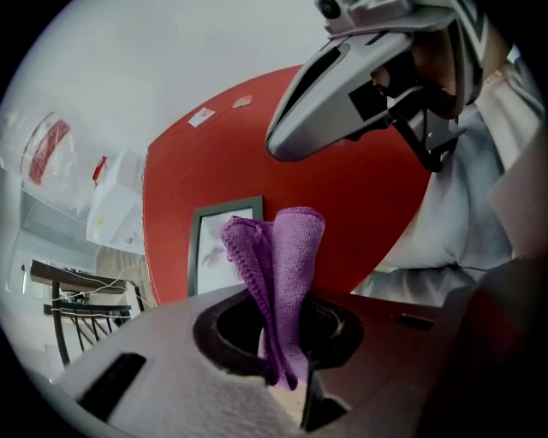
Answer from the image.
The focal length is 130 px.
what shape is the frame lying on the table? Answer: it's rectangular.
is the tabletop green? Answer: no, it's red.
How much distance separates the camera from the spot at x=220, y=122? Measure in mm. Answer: 305 millimeters
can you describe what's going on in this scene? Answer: a gripper is holding a purple cloth above a red table with a framed picture on it. another grey gripper device is in view at the upper right, held by a person in light clothing. off to the left there are some plastic bags and a dark piece of furniture in a pale room.
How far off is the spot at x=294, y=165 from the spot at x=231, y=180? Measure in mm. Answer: 107 millimeters
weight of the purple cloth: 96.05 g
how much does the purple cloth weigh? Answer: the purple cloth weighs 96.05 g.
